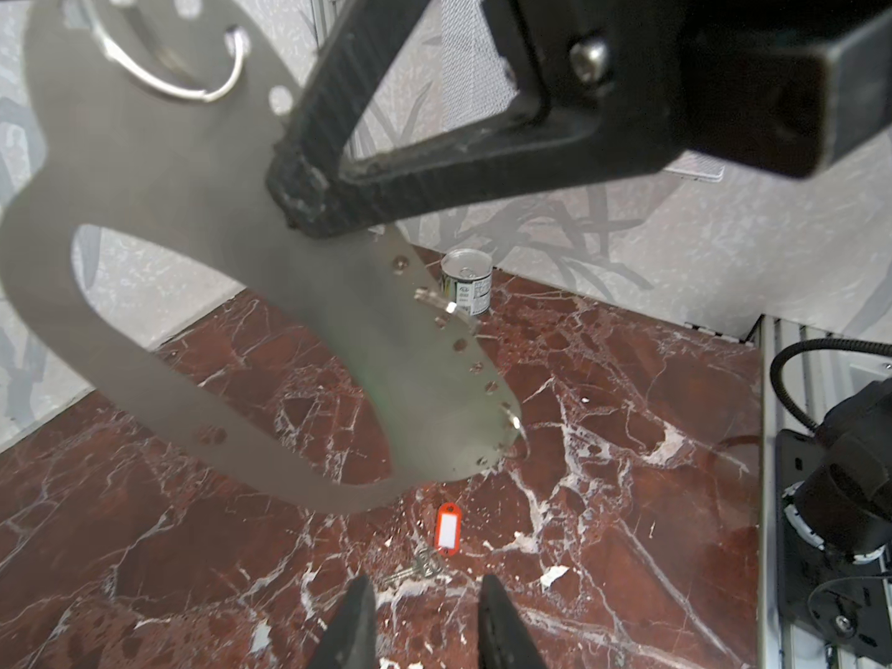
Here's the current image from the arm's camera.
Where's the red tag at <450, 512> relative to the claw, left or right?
Right
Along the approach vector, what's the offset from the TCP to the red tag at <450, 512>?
9.3 inches
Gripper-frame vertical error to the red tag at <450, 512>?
8.4 inches down
